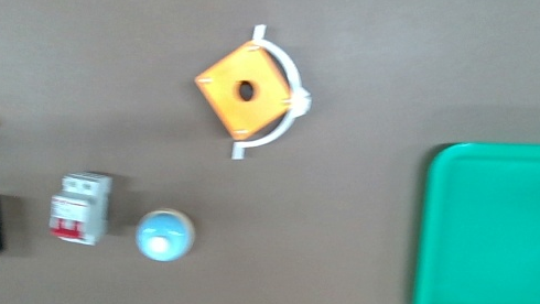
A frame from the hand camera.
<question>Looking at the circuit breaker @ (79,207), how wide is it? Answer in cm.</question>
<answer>approx. 6.6 centimeters</answer>
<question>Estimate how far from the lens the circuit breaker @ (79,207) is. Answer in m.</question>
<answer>approx. 0.474 meters</answer>
